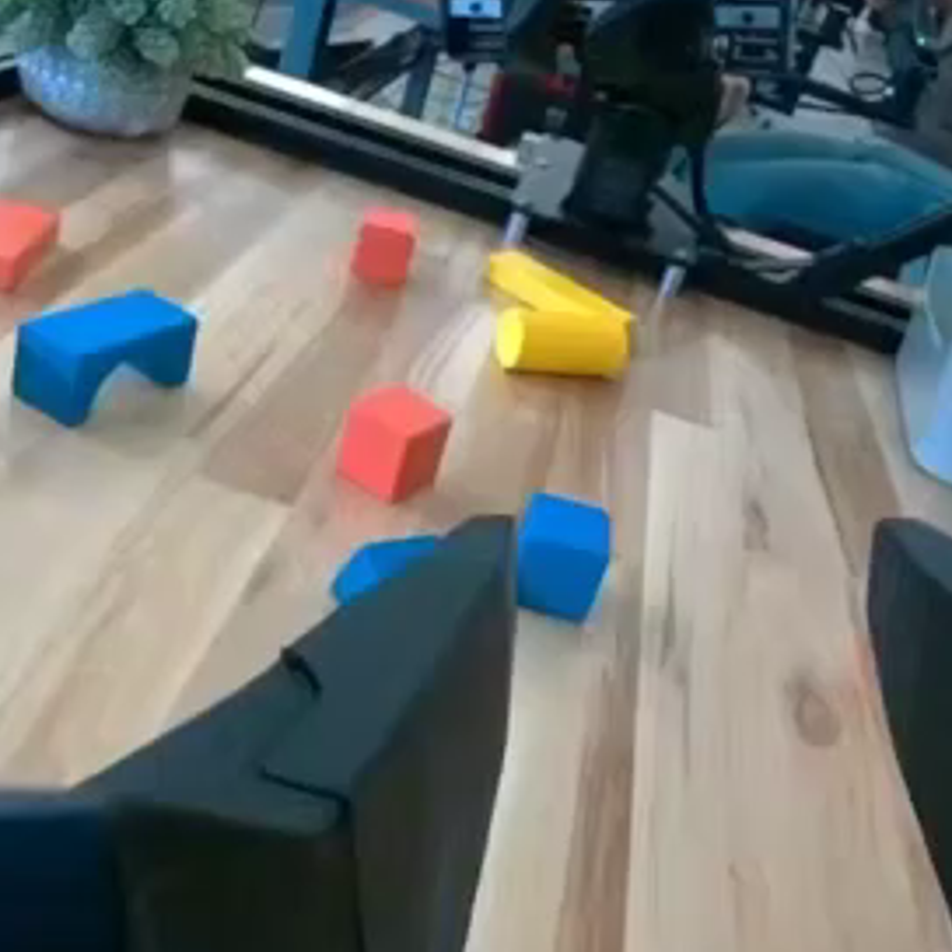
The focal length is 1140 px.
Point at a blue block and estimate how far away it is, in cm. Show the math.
Position in the image: (131, 330)
Edge pixels: (12, 386), (198, 324)
Apparent size = sqrt((198 - 12)**2 + (386 - 324)**2) = 196 px
Actual size ~ 6.9 cm
Depth = focal length * actual size / apparent size = 1140 * 6.9 / 196 = 40.1 cm
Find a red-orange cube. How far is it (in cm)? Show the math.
Position in the image: (397, 421)
Edge pixels: (375, 496), (410, 389)
Apparent size = sqrt((410 - 375)**2 + (496 - 389)**2) = 113 px
Actual size ~ 4.2 cm
Depth = focal length * actual size / apparent size = 1140 * 4.2 / 113 = 42.4 cm
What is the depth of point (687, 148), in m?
0.740
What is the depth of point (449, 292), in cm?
62.8
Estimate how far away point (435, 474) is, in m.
0.452
